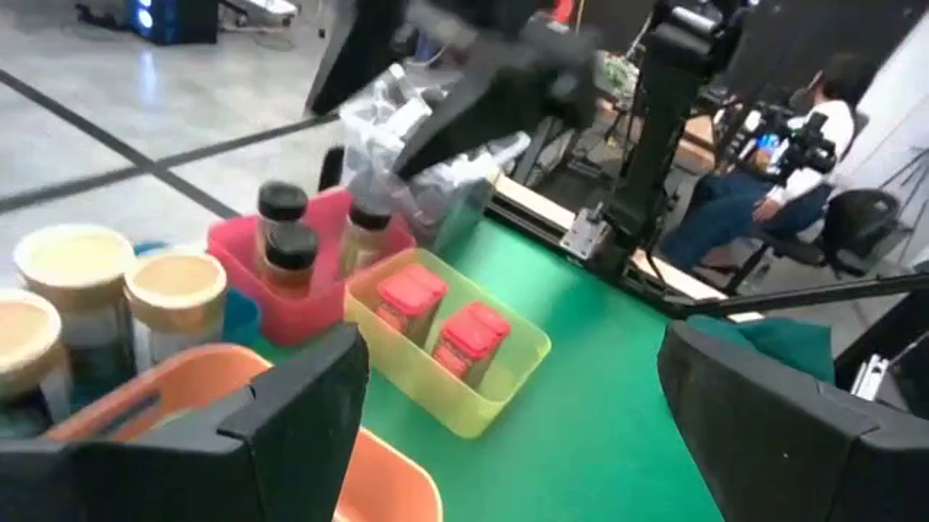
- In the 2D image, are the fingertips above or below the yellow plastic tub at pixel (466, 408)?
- Above.
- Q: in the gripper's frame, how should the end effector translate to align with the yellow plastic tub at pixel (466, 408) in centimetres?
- Left 1.3 centimeters / down 20.2 centimeters.
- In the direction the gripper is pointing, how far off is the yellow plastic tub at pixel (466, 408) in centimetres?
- Around 24.6 centimeters.
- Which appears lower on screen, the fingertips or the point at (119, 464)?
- The point at (119, 464).
